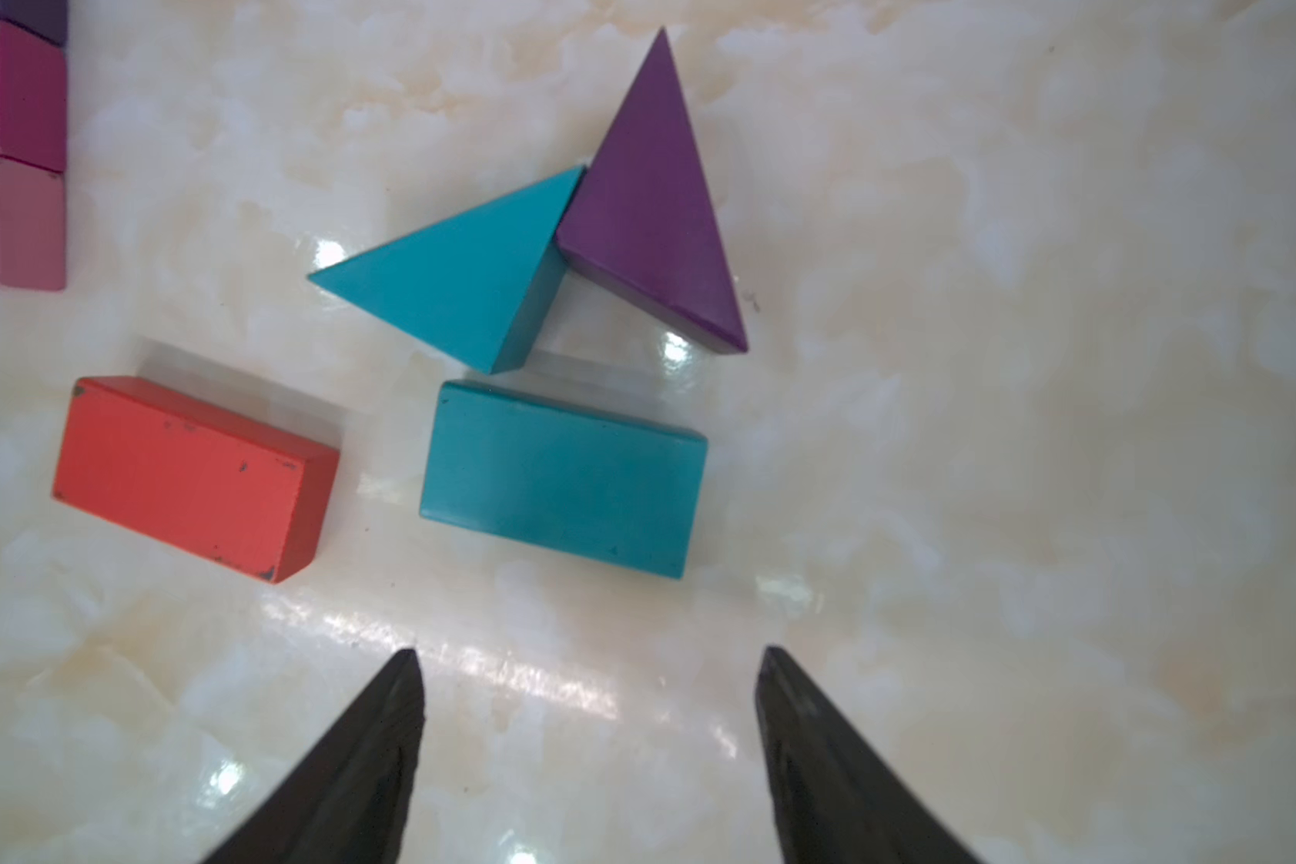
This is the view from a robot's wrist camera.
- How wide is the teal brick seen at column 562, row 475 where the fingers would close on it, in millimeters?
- Best guess: 30 millimeters.
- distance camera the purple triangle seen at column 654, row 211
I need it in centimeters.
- 9.6 centimeters from the camera.
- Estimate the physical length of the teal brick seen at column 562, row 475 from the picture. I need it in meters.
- Best guess, 0.060 meters.
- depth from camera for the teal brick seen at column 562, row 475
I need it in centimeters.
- 11.4 centimeters.
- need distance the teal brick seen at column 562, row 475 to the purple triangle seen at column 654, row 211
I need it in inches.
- Close to 2.1 inches.
